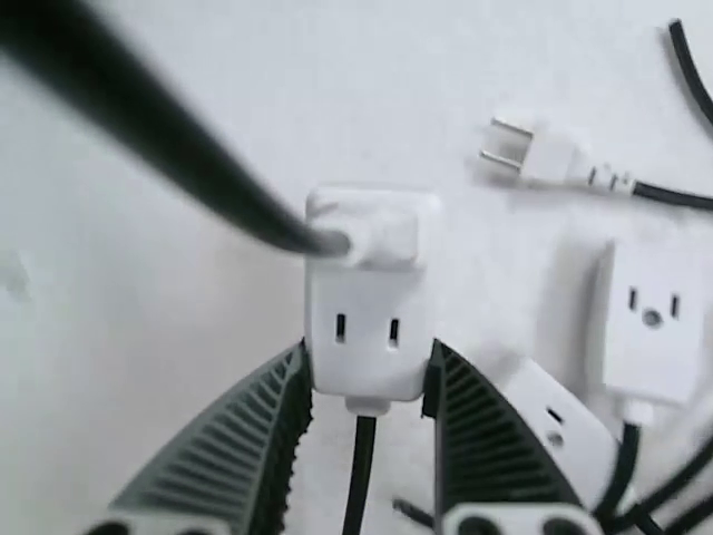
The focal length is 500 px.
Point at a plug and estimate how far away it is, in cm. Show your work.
Location: (644, 334)
Edges: (636, 421), (654, 243)
Span in pixels = sqrt((654 - 636)^2 + (421 - 243)^2) = 179 px
Actual span: about 5.7 cm
Depth = focal length * actual span / span in pixels = 500 * 5.7 / 179 = 15.9 cm
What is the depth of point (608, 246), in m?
0.169
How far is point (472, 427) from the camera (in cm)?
9.7
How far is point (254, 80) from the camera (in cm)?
21.3
